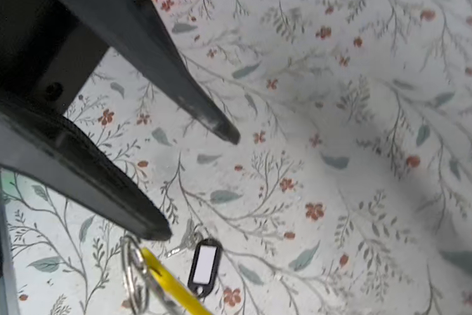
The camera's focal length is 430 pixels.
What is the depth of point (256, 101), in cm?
43.1
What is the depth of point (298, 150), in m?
0.40
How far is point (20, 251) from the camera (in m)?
0.41
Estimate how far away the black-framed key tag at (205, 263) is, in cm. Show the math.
Real size ~ 4.9 cm
Edge pixels: (198, 298), (211, 238)
Size in the image = sqrt((211 - 198)**2 + (298 - 238)**2) = 61 px
Depth = focal length * real size / size in the image = 430 * 4.9 / 61 = 34.5 cm
